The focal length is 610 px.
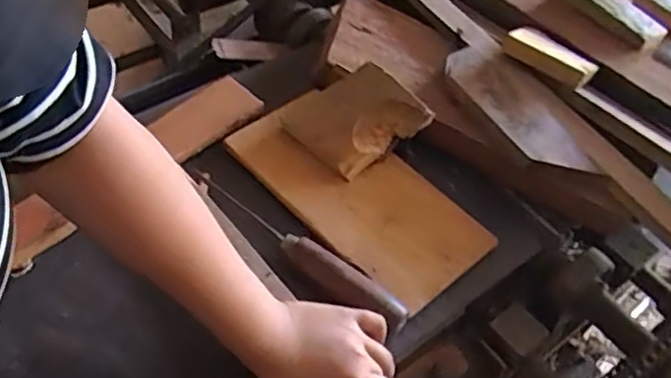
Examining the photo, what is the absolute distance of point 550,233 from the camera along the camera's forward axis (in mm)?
658

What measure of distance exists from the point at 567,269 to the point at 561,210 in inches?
2.57

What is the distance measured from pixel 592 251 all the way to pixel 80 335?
1.694 feet

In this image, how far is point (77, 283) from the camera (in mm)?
558

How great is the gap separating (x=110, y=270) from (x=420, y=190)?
0.327m

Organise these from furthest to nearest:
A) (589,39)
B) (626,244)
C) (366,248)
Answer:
(589,39) → (626,244) → (366,248)

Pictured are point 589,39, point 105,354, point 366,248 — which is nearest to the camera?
point 105,354

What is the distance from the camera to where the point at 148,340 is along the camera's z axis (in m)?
0.539

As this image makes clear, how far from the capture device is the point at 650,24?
2.532 ft

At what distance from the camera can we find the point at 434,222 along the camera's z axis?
2.100ft

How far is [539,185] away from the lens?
65.6 centimetres

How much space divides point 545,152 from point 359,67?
23.2cm

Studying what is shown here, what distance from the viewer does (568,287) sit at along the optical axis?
646mm

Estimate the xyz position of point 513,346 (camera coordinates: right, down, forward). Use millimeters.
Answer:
(176, 156, 600)

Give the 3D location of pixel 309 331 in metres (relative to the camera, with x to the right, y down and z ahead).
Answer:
(-0.022, 0.118, 0.502)

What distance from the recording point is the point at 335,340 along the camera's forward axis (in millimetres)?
501

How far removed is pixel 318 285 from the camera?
56.3cm

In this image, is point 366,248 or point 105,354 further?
point 366,248

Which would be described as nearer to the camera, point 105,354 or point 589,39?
point 105,354

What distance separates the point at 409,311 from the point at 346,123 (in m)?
0.215

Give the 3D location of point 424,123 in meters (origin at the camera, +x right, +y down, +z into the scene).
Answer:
(0.097, -0.071, 0.662)

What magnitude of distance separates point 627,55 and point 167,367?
2.048 feet

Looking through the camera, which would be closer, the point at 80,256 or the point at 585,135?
the point at 80,256
